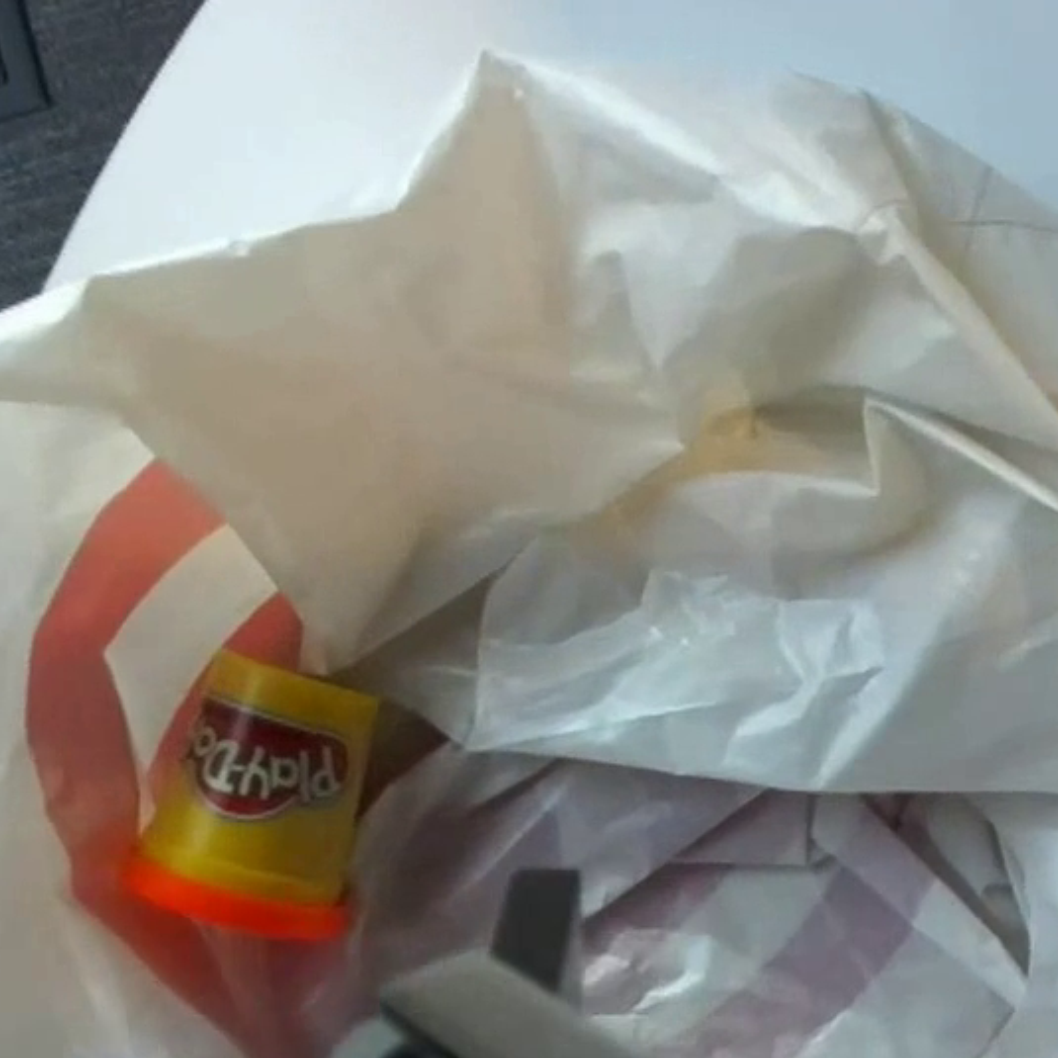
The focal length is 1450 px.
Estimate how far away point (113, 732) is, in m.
0.33
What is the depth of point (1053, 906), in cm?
31.9
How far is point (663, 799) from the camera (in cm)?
33.9
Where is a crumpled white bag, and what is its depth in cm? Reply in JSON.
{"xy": [697, 260], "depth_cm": 26.8}
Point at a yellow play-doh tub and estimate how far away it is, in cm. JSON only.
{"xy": [256, 793], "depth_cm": 31.4}
